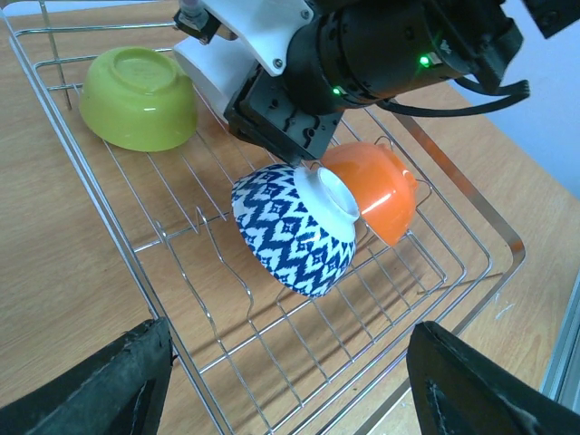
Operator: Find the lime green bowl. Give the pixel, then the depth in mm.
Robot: (139, 98), 313mm
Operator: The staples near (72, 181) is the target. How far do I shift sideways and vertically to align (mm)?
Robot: This photo doesn't show any staples.
